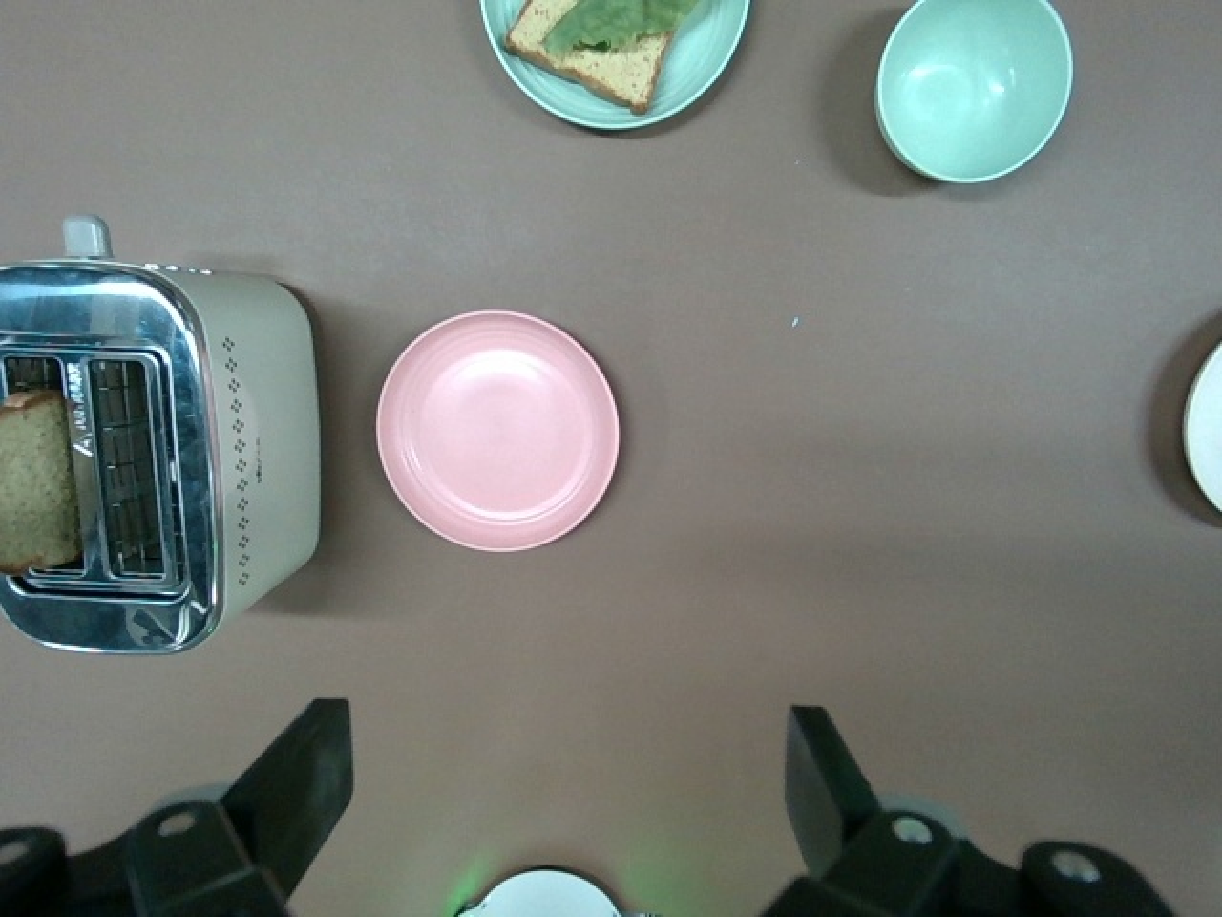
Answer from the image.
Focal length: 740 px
true width of the pink plate located at (499,425) ... 20 cm
the pink plate located at (499,425) distance from lens ... 62 cm
